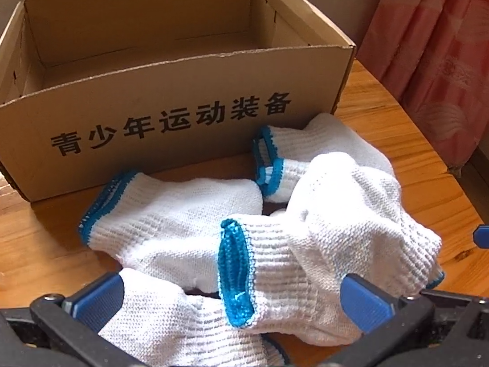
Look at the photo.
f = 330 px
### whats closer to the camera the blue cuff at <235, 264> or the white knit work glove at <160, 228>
The blue cuff.

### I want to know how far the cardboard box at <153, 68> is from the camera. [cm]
20.2 cm.

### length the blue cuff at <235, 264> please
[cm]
6.0 cm.

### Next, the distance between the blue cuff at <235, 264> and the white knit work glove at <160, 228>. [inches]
2.3 in.

